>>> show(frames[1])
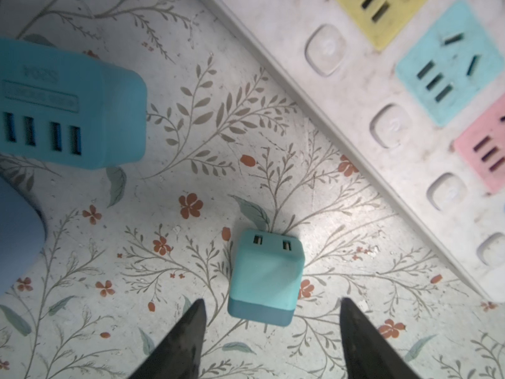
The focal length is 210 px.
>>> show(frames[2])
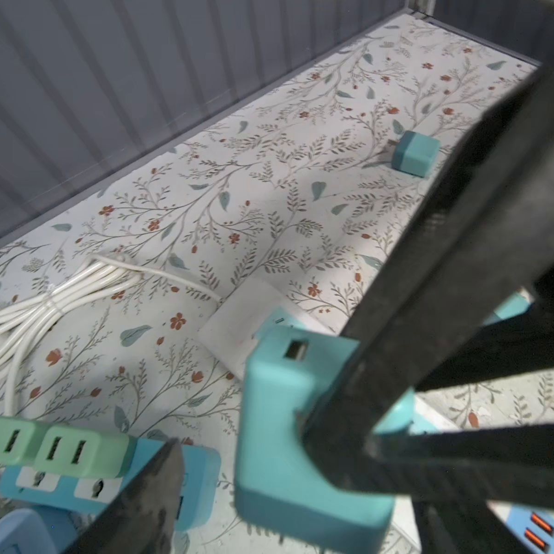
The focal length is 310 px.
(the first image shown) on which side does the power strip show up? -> Right.
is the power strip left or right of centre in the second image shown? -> Left.
